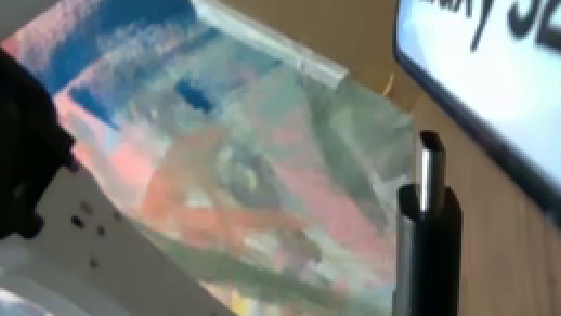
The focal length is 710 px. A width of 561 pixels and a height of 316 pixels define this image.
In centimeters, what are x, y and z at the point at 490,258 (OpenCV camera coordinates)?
(18.2, 8.7, 59.0)

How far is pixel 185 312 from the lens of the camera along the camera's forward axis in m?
0.439

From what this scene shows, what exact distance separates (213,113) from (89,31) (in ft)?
0.670

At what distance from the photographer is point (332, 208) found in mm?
1152

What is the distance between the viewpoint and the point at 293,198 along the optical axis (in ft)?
3.777

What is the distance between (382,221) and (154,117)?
1.286 ft

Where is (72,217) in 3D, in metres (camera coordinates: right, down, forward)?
(-0.108, 0.031, 0.400)

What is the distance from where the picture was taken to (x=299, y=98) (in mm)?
1038

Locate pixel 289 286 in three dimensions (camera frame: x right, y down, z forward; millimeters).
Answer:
(21, 228, 1273)

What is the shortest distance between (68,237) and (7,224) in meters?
0.037

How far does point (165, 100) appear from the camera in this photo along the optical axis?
1080 mm

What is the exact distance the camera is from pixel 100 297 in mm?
400

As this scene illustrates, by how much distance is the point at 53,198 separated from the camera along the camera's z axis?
1.284 feet

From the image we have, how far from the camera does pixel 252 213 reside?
1185 millimetres

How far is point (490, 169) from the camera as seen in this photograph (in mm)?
661

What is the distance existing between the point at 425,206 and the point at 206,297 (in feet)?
1.259
